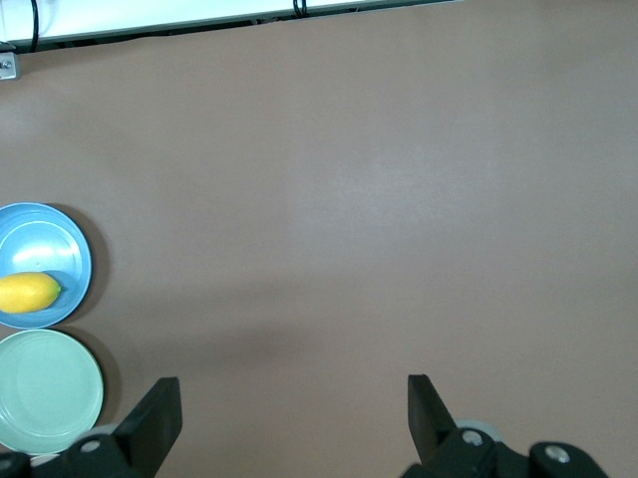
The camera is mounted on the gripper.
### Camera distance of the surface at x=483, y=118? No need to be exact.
The camera is 60 cm from the surface at x=483, y=118.

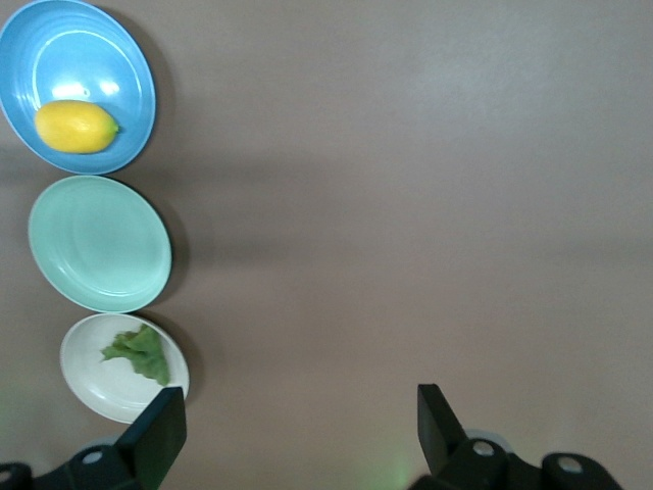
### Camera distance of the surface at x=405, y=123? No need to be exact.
The camera is 47 cm from the surface at x=405, y=123.

